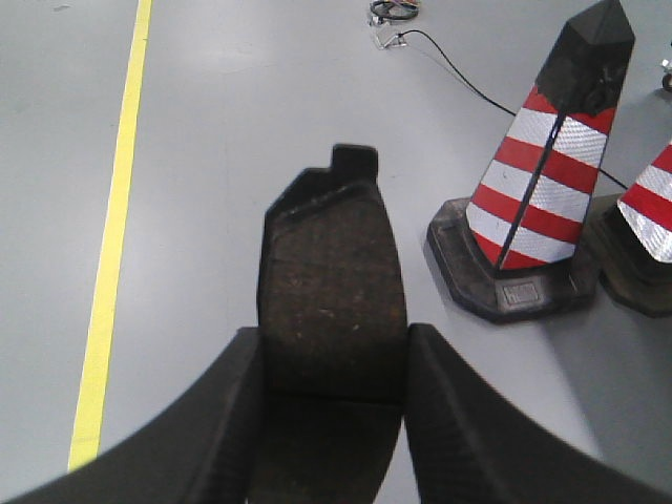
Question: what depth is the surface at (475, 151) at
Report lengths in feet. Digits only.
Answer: 5.3

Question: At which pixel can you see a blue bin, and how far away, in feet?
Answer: Not visible.

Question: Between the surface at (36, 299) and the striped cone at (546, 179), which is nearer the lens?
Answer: striped cone at (546, 179)

